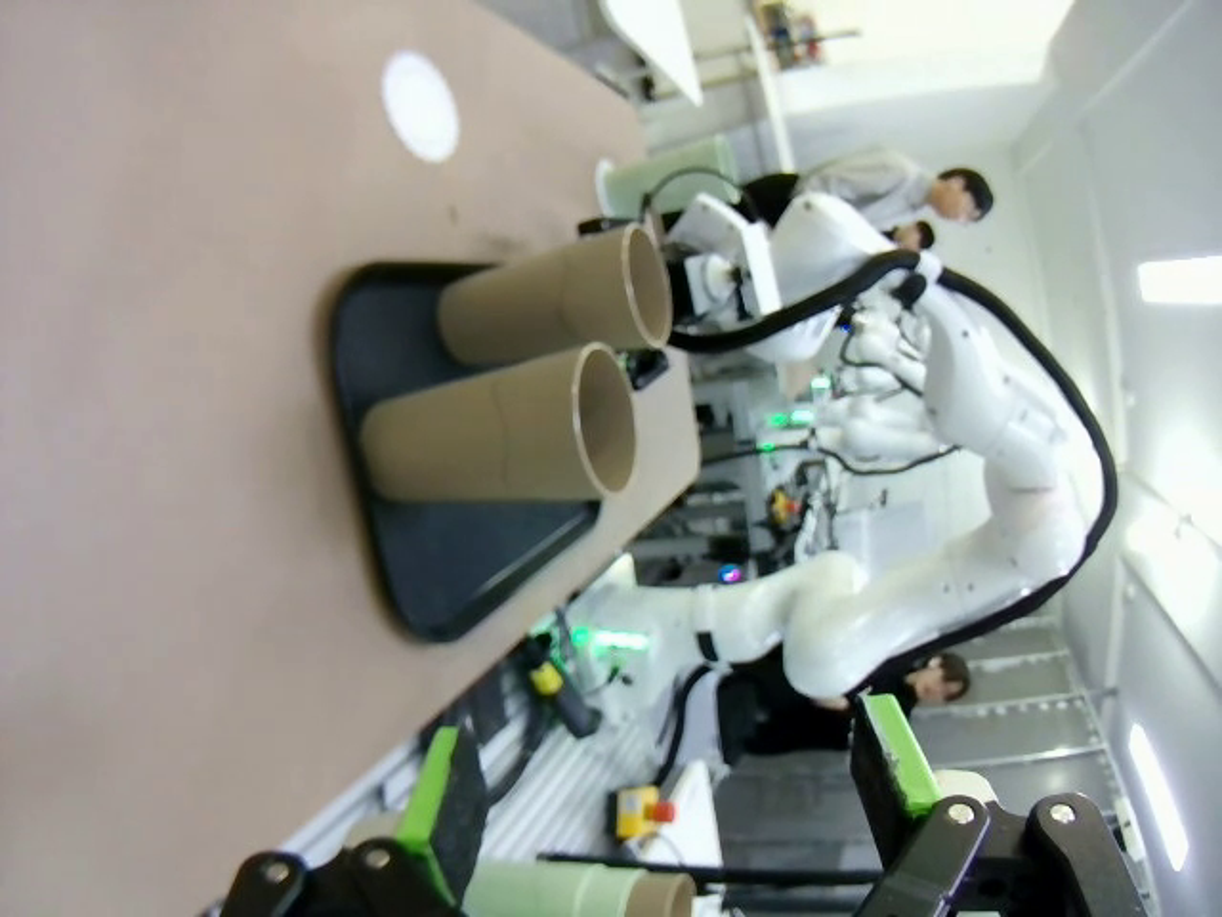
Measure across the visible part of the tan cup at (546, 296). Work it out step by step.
Physical size ≈ 17.1 cm
Edge pixels: (439, 306), (669, 285)
Size in pixels = √((669 − 439)² + (306 − 285)²) = 231 px
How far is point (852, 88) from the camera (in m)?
3.399
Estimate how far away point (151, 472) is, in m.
0.282
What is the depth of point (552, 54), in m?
0.734
